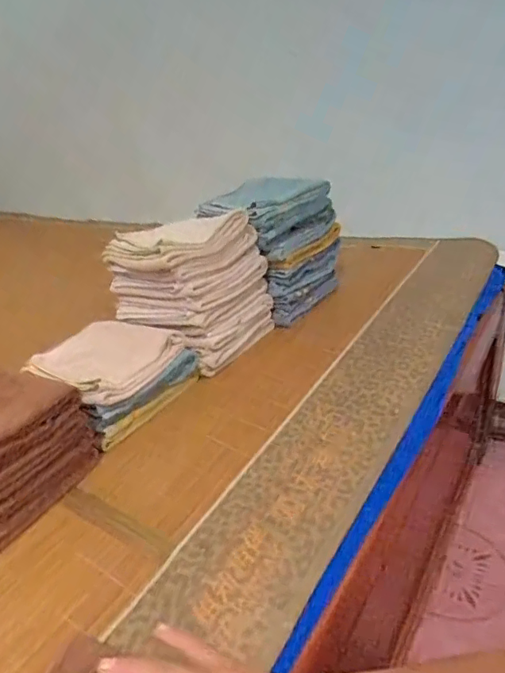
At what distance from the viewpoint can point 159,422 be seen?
0.652 meters

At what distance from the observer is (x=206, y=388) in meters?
0.714

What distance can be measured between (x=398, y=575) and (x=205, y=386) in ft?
1.699

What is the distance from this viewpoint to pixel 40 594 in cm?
46.3

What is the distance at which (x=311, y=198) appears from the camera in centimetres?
81.8

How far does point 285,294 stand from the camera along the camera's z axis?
83.5 centimetres

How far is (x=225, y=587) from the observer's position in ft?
1.522

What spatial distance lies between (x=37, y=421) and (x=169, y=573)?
0.199 metres

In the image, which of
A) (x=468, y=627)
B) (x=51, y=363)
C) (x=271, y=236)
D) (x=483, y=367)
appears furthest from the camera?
(x=483, y=367)

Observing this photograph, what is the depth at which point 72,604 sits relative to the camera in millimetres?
456

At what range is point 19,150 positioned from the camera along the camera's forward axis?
169.1 centimetres

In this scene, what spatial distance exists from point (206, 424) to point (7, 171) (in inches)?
60.26

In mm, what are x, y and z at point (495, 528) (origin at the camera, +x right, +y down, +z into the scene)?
(480, 381, 1040)

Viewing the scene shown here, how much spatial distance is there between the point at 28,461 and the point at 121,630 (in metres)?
0.187

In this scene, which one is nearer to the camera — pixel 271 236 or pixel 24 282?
pixel 271 236

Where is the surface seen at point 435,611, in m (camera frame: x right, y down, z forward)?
(0.308, 0.464, 0.886)

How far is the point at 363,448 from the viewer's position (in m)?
0.599

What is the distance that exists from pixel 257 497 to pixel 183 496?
80mm

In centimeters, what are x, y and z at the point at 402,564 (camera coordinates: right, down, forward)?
(26.6, 40.6, 93.6)

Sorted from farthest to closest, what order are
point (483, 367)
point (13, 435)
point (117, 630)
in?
point (483, 367) → point (13, 435) → point (117, 630)

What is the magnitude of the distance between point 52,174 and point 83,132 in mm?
328

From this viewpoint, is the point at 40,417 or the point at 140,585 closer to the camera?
the point at 140,585

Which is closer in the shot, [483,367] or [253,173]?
[253,173]
